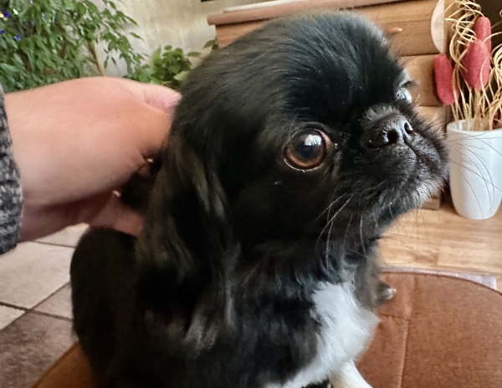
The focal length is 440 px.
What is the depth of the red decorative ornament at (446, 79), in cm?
53.7
